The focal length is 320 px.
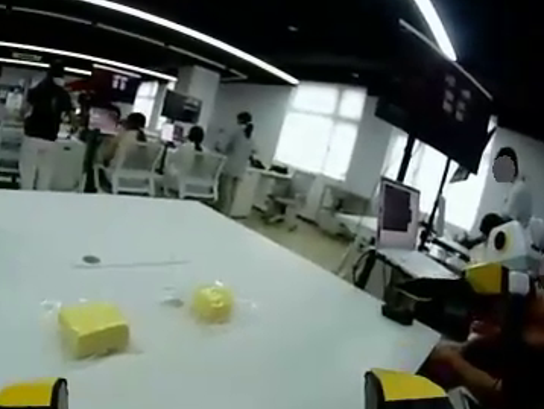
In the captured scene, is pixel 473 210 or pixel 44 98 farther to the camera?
pixel 473 210

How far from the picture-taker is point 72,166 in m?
2.780

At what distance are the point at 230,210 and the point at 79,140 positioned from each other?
6.842 feet

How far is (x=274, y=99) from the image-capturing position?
6.434m

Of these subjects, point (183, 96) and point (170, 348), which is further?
point (183, 96)

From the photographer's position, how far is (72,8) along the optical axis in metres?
3.655

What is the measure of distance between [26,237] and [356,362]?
777 mm

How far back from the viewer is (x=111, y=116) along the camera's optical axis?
3.250 meters

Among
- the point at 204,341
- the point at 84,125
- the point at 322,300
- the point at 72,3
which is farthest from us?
the point at 72,3

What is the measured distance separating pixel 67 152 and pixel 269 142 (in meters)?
4.274

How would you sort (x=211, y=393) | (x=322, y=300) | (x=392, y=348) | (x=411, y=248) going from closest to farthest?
(x=211, y=393), (x=392, y=348), (x=322, y=300), (x=411, y=248)

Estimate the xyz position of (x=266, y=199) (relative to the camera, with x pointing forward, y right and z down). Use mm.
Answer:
(5267, -86, -75)

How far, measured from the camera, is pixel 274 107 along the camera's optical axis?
21.047 feet

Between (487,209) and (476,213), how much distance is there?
0.183 m

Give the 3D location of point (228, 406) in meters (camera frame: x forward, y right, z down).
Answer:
(0.355, -0.048, 0.260)

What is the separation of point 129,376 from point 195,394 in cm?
9.0

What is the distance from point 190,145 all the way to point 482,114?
2.961 m

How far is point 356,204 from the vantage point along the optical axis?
521.8cm

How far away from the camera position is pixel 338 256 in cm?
428.6

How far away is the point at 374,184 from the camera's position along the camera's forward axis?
17.070 ft

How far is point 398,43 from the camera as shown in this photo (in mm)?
879

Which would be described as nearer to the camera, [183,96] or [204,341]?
[204,341]

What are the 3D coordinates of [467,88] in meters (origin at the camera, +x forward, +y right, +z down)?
(1.015, 0.763, -0.447)
